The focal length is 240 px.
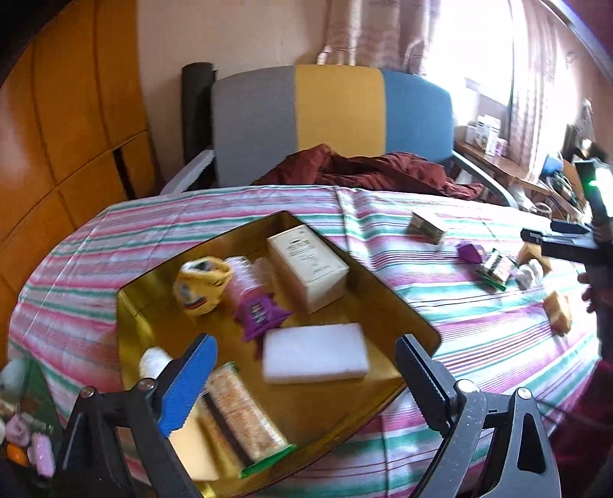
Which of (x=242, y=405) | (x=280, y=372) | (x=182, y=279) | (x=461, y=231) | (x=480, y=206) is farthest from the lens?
(x=480, y=206)

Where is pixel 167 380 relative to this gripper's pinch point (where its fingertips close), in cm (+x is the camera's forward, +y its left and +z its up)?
(-6.1, 5.1, -0.7)

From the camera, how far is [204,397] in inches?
7.02

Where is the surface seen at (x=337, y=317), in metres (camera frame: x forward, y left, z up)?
(0.272, -0.038, -0.059)

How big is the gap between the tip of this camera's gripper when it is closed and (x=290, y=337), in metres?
0.10

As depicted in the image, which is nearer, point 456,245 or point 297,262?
point 297,262

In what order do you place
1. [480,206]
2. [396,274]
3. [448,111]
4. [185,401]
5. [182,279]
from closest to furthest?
[185,401], [182,279], [396,274], [480,206], [448,111]

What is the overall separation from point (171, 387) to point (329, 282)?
0.670 ft

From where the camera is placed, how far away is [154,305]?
0.29m

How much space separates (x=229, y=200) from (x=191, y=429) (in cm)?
45.7

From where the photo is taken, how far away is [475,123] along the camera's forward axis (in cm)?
101.1

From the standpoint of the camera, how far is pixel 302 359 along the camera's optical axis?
20.9cm

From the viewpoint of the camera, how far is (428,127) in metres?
0.84

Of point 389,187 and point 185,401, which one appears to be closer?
point 185,401

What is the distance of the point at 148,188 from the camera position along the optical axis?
1.06 metres

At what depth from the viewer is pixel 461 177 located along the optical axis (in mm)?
1190

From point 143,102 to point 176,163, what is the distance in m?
0.48

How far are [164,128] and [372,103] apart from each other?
1153mm

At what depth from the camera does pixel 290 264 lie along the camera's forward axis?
0.26 m

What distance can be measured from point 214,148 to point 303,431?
1088 mm

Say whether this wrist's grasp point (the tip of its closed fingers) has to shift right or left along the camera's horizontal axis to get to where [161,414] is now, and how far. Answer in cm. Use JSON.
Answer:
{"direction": "left", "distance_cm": 4.7}

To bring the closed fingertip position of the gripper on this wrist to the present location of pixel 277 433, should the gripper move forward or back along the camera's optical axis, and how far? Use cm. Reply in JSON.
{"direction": "forward", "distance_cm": 3.3}

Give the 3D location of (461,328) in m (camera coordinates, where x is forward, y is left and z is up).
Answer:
(0.246, -0.199, -0.077)

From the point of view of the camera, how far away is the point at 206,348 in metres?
0.10

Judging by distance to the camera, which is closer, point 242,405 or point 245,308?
point 242,405

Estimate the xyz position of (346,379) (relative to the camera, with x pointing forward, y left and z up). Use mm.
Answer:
(216, -42, -112)

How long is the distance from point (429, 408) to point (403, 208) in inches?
18.08
